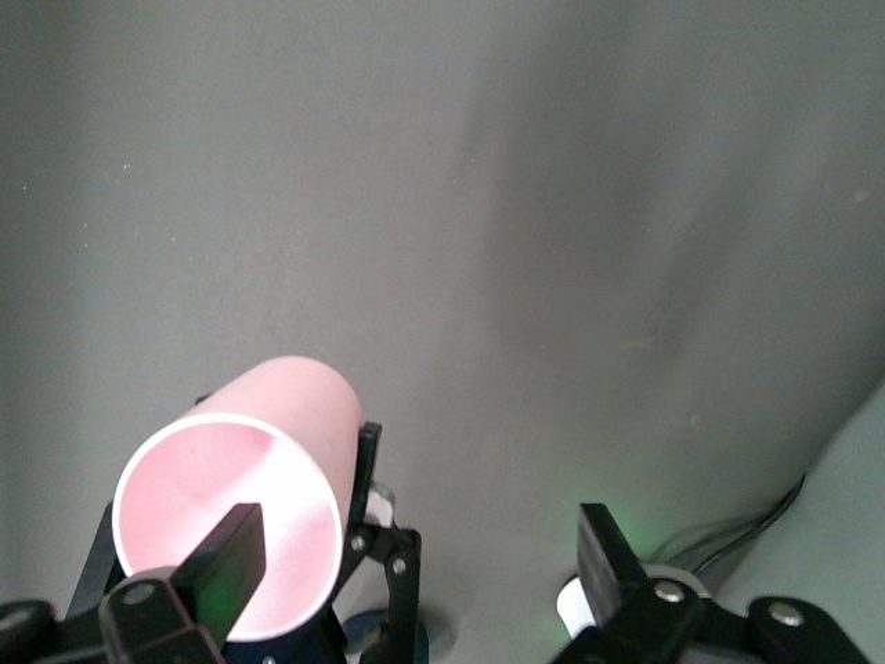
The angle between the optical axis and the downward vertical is 25°.
